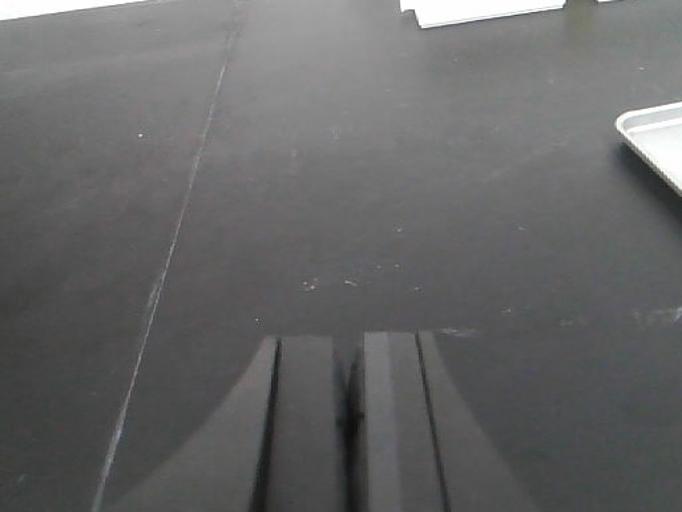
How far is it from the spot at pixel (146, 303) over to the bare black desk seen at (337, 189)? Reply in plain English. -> The vector from the spot at pixel (146, 303) to the bare black desk seen at (337, 189) has a length of 12.9 cm.
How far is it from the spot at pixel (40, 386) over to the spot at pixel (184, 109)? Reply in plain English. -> The vector from the spot at pixel (40, 386) to the spot at pixel (184, 109) has a length of 27.2 cm.
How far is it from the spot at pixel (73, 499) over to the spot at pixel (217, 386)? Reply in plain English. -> The vector from the spot at pixel (73, 499) to the spot at pixel (217, 386) has a length of 6.7 cm.
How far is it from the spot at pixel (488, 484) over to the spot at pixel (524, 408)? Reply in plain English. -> The vector from the spot at pixel (488, 484) to the spot at pixel (524, 408) has a length of 19.3 cm.
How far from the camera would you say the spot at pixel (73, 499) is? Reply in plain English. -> By my estimate, the spot at pixel (73, 499) is 25.5 cm from the camera.
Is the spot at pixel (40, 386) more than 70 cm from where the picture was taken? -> Nope.
